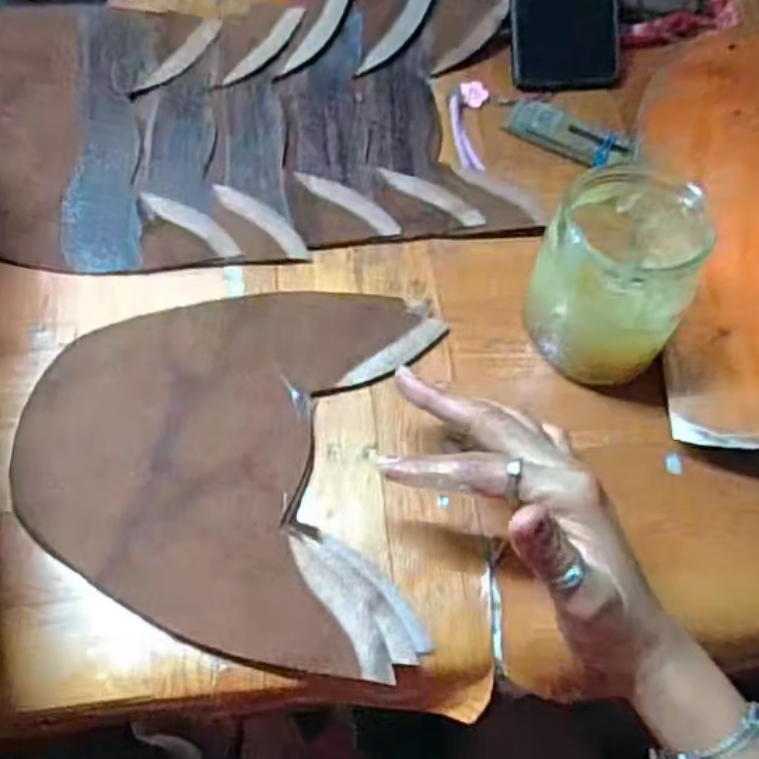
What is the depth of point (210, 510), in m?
0.424
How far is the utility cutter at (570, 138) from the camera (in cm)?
53.6
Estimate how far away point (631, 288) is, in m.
0.389
